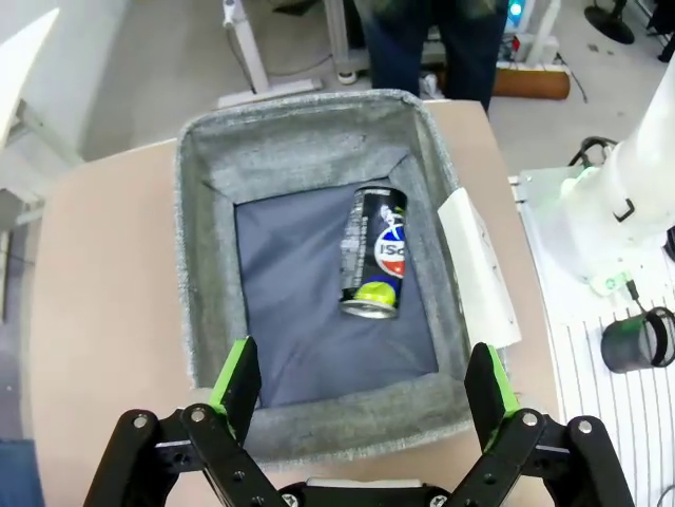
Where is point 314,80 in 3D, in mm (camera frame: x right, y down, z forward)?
(-99, -778, 1550)

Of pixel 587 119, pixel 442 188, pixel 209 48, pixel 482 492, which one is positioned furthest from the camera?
pixel 209 48

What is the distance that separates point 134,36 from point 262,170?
232.8 cm

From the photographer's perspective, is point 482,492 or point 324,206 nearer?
point 482,492

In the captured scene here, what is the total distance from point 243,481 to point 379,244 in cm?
26.1

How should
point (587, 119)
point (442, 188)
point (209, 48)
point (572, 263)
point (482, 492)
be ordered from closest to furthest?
point (482, 492)
point (442, 188)
point (572, 263)
point (587, 119)
point (209, 48)

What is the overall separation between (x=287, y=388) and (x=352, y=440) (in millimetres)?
82

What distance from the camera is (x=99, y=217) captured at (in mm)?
410

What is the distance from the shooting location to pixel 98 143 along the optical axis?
1588 mm

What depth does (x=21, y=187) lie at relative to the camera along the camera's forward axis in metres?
1.37

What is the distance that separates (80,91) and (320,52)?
4.348ft

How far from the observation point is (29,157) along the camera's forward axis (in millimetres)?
1227

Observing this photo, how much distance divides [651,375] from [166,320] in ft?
2.21

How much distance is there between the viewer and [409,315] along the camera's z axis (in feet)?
1.12

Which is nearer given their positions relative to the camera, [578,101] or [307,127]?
[307,127]

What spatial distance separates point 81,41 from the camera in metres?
1.62

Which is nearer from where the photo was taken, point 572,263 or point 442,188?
point 442,188

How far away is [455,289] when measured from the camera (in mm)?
323

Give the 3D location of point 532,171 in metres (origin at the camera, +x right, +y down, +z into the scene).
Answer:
(0.301, -0.135, 0.529)

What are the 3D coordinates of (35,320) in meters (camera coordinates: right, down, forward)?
(-0.382, 0.078, 0.373)

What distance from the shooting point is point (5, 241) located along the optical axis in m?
1.42

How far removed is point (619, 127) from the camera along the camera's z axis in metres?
1.36

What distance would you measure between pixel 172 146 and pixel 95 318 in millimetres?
228
